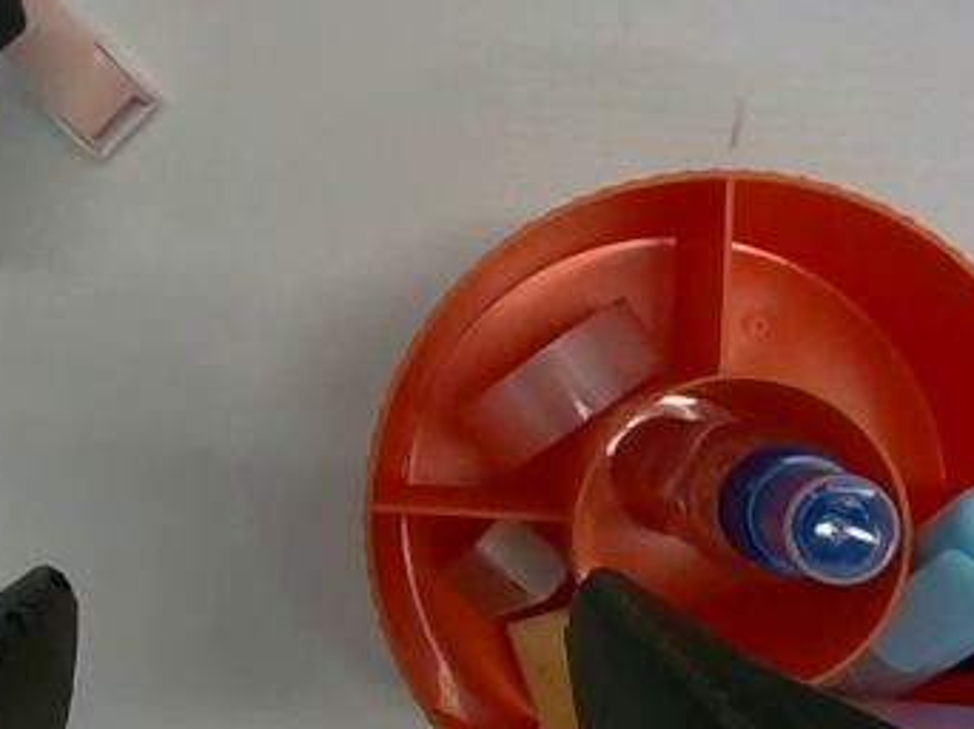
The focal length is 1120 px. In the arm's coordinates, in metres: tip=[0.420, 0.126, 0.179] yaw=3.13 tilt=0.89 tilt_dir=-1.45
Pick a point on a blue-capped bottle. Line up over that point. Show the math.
Blue-capped bottle: pixel (807, 516)
Spot straight below the gripper: (401, 537)
Error right in the image ≈ 0.070 m
Error up in the image ≈ 0.009 m
Image right, in the arm's axes = (cos(yaw), sin(yaw)) = (cos(3.13), sin(3.13)) = (-1.000, 0.012)
Image up, in the arm's axes = (-sin(yaw), cos(yaw)) = (-0.012, -1.000)
Move = error right × image right + error up × image up = 0.070 × (-1.000, 0.012) + 0.009 × (-0.012, -1.000) = (-0.070, -0.008) m
New position = tip + move = (0.420, 0.126) + (-0.070, -0.008) = (0.350, 0.118) m
Length of the move = √((-0.070)² + (-0.008)²) = 0.070 m
Lined up before the move (within 0.02 m)? 0.070 ≥ 0.02, so no
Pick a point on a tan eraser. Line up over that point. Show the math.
Tan eraser: pixel (545, 667)
Spot straight below the gripper: (401, 537)
Error right in the image ≈ 0.033 m
Error up in the image ≈ -0.036 m
Image right, in the arm's axes = (cos(yaw), sin(yaw)) = (cos(3.13), sin(3.13)) = (-1.000, 0.012)
Image up, in the arm's axes = (-sin(yaw), cos(yaw)) = (-0.012, -1.000)
Move = error right × image right + error up × image up = 0.033 × (-1.000, 0.012) + (-0.036) × (-0.012, -1.000) = (-0.033, 0.036) m
New position = tip + move = (0.420, 0.126) + (-0.033, 0.036) = (0.387, 0.162) m
Length of the move = √((-0.033)² + 0.036²) = 0.049 m
Lined up before the move (within 0.02 m)? 0.049 ≥ 0.02, so no
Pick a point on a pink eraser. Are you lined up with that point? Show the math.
Pink eraser: pixel (69, 78)
Spot straight below the gripper: (401, 537)
Error right in the image ≈ -0.098 m
Error up in the image ≈ 0.127 m
Image right, in the arm's axes = (cos(yaw), sin(yaw)) = (cos(3.13), sin(3.13)) = (-1.000, 0.012)
Image up, in the arm's axes = (-sin(yaw), cos(yaw)) = (-0.012, -1.000)
Move = error right × image right + error up × image up = -0.098 × (-1.000, 0.012) + 0.127 × (-0.012, -1.000) = (0.096, -0.128) m
New position = tip + move = (0.420, 0.126) + (0.096, -0.128) = (0.516, -0.002) m
Length of the move = √(0.096² + (-0.128)²) = 0.160 m
Lined up (within 0.02 m)? 0.160 ≥ 0.02, so no
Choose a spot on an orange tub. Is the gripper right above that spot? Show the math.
Orange tub: pixel (417, 411)
Spot straight below the gripper: (401, 537)
Error right in the image ≈ 0.004 m
Error up in the image ≈ 0.029 m
Image right, in the arm's axes = (cos(yaw), sin(yaw)) = (cos(3.13), sin(3.13)) = (-1.000, 0.012)
Image up, in the arm's axes = (-sin(yaw), cos(yaw)) = (-0.012, -1.000)
Move = error right × image right + error up × image up = 0.004 × (-1.000, 0.012) + 0.029 × (-0.012, -1.000) = (-0.004, -0.029) m
New position = tip + move = (0.420, 0.126) + (-0.004, -0.029) = (0.416, 0.097) m
Length of the move = √((-0.004)² + (-0.029)²) = 0.029 m
Lined up (within 0.02 m)? 0.029 ≥ 0.02, so no
